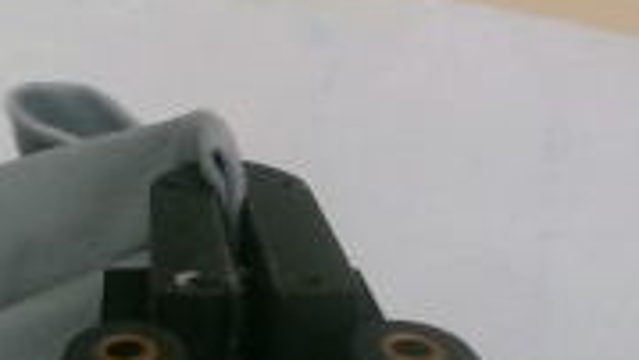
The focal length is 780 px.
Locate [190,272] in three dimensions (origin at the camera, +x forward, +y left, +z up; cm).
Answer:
(8.3, 1.4, -1.0)

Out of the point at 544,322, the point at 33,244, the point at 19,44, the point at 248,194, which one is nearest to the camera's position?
the point at 248,194

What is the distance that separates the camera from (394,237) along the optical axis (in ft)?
0.739

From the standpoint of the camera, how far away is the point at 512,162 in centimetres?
25.0

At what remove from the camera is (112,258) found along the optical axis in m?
0.163

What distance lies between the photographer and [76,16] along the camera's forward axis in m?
0.280

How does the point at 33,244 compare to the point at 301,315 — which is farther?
the point at 33,244

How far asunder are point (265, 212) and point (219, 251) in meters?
0.012

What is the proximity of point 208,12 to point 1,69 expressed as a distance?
0.079m

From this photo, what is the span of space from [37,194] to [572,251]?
14.5 centimetres

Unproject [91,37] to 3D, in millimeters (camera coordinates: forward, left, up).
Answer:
(272, 82, 52)

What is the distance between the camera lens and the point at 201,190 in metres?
0.108

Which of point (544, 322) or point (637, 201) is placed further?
point (637, 201)

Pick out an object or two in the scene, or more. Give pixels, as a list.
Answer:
- hem (212, 140)

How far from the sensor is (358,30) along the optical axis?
289 mm

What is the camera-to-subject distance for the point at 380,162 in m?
0.244

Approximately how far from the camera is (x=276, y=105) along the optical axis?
0.257 m
